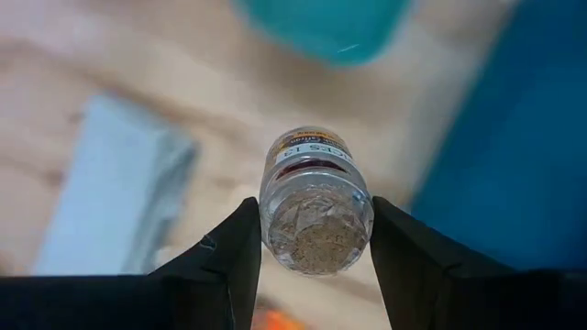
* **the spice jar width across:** 36 mm.
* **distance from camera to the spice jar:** 92 mm.
